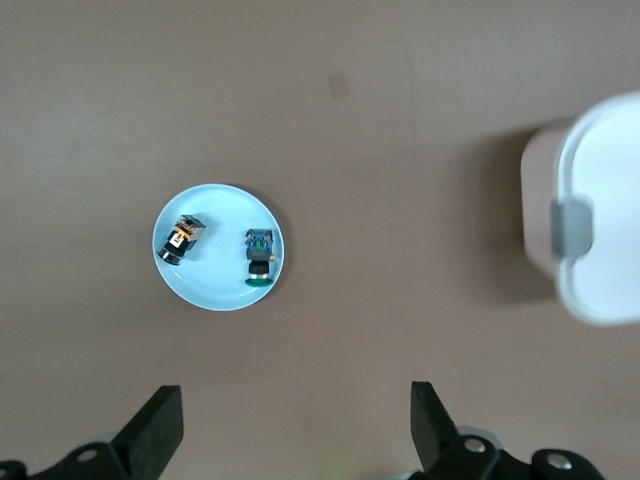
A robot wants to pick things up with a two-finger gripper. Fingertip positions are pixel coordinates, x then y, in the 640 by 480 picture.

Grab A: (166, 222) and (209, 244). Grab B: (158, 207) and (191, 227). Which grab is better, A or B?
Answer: A

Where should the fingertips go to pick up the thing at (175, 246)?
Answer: [[168, 228], [200, 248]]

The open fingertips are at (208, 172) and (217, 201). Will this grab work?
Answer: Yes

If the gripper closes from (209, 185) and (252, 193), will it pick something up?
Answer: No

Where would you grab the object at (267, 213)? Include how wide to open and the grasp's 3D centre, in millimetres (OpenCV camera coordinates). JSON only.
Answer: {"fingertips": [[236, 252], [296, 247]], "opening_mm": 87, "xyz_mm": [-80, 7, 551]}

